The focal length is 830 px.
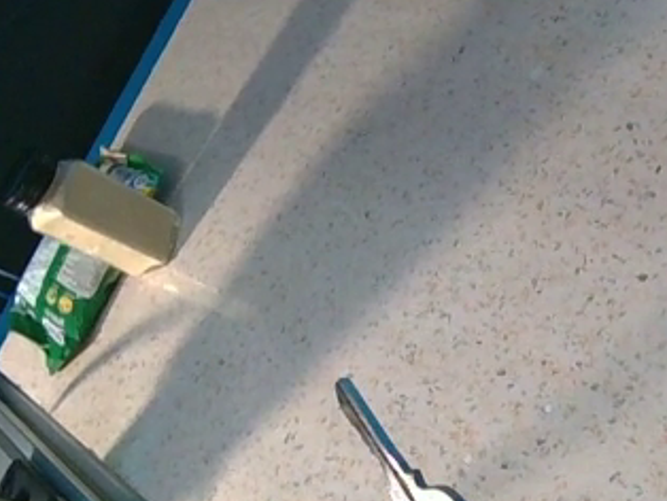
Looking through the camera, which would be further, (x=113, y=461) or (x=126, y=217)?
(x=126, y=217)

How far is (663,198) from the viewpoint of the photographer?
0.318 metres

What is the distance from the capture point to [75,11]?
2.653 ft

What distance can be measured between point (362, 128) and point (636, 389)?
0.835ft

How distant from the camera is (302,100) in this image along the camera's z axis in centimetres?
55.8

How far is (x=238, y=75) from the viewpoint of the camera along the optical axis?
645mm

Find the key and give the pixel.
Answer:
(391, 465)

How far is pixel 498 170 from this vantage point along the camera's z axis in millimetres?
395

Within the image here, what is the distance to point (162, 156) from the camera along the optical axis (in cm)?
67.7

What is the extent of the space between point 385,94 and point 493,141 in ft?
0.346

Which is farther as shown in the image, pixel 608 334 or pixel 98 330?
pixel 98 330

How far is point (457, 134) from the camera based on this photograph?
42.7 cm

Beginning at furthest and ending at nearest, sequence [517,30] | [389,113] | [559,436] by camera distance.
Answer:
[389,113], [517,30], [559,436]

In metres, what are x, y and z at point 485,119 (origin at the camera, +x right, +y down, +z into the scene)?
(0.077, -0.066, 0.418)

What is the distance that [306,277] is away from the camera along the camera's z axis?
0.468 metres

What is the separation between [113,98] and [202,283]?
364 millimetres

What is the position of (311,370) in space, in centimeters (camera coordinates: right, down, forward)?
(-1.0, 6.1, 43.0)

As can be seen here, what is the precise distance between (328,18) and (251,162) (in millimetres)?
115
